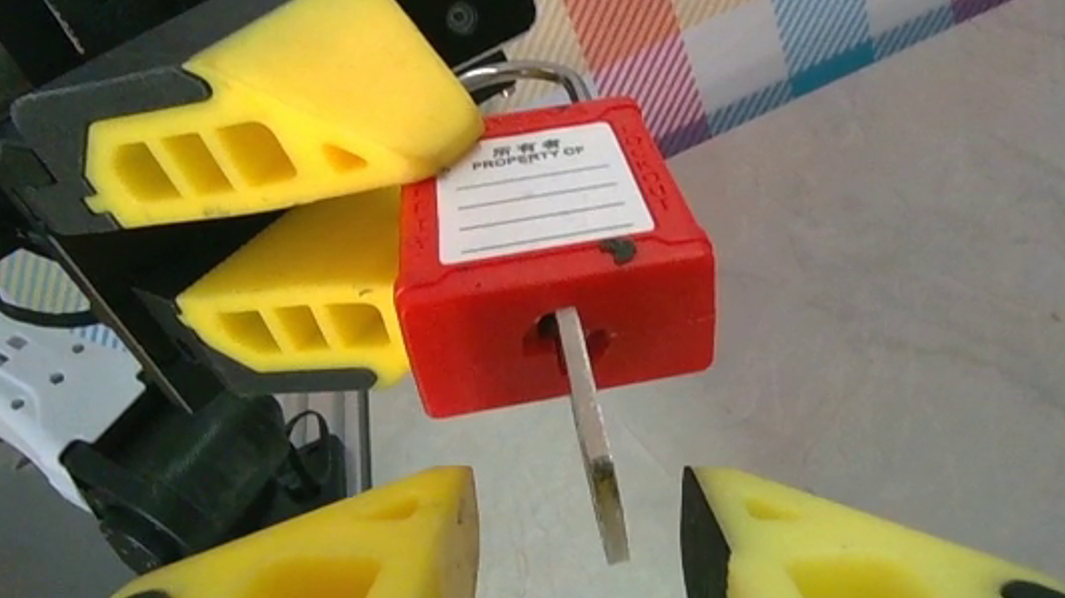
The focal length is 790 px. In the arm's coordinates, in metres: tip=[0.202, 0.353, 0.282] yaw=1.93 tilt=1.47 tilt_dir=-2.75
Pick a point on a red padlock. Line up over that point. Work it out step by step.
Red padlock: at (554, 253)
Spot straight below the gripper: below the picture
Gap right in the picture ~ 0.004 m
Gap up in the picture ~ 0.018 m
Picture right, in the arm's axes = (cos(yaw), sin(yaw)) = (cos(1.93), sin(1.93)) = (-0.352, 0.936)
Picture up, in the arm's axes = (-sin(yaw), cos(yaw)) = (-0.936, -0.352)
Move = gap right * picture right + gap up * picture up = 0.004 * (-0.352, 0.936) + 0.018 * (-0.936, -0.352) = (-0.018, -0.003) m
Goal = tip + move = (0.202, 0.353) + (-0.018, -0.003) = (0.184, 0.350) m
Length of the move = sqrt((-0.018)**2 + (-0.003)**2) = 0.018 m
Lined up already (within 0.02 m)? 0.018 < 0.02, so yes
